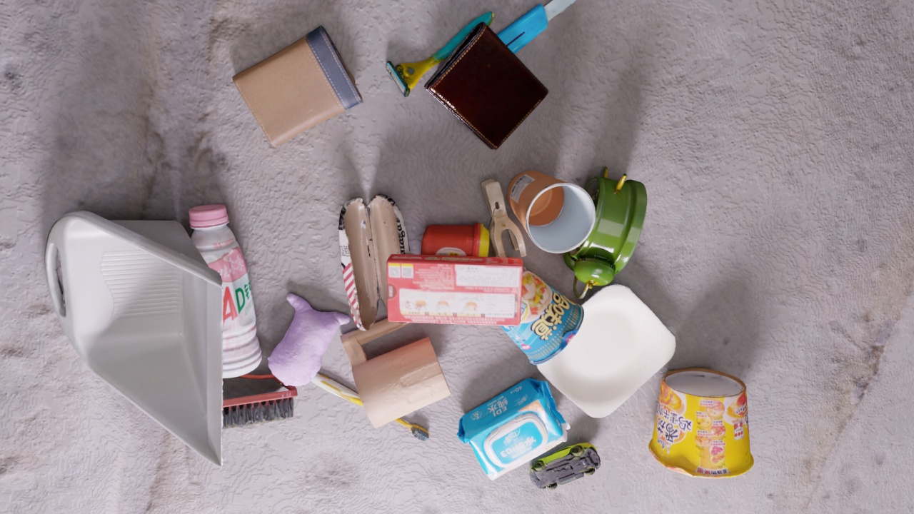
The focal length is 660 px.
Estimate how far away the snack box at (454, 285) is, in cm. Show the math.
Edges: (387, 287), (521, 292)
True size across the line of sight ≈ 15.3 cm
Size in the image = sqrt((521 - 387)^2 + (292 - 287)^2) = 134 px
Depth = focal length * true size / size in the image = 660 * 15.3 / 134 = 75.4 cm
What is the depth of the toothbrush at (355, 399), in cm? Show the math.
Edges: (314, 377), (428, 438)
True size across the line of sight ≈ 17.2 cm
Size in the image = sqrt((428 - 314)^2 + (438 - 377)^2) = 129 px
Depth = focal length * true size / size in the image = 660 * 17.2 / 129 = 88.0 cm
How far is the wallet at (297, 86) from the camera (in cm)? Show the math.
Edges: (253, 115), (343, 63)
True size across the line of sight ≈ 11.5 cm
Size in the image = sqrt((343 - 253)^2 + (115 - 63)^2) = 104 px
Depth = focal length * true size / size in the image = 660 * 11.5 / 104 = 73.0 cm
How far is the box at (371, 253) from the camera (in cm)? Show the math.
Edges: (348, 201), (368, 329)
True size across the line of sight ≈ 15.4 cm
Size in the image = sqrt((368 - 348)^2 + (329 - 201)^2) = 130 px
Depth = focal length * true size / size in the image = 660 * 15.4 / 130 = 78.2 cm
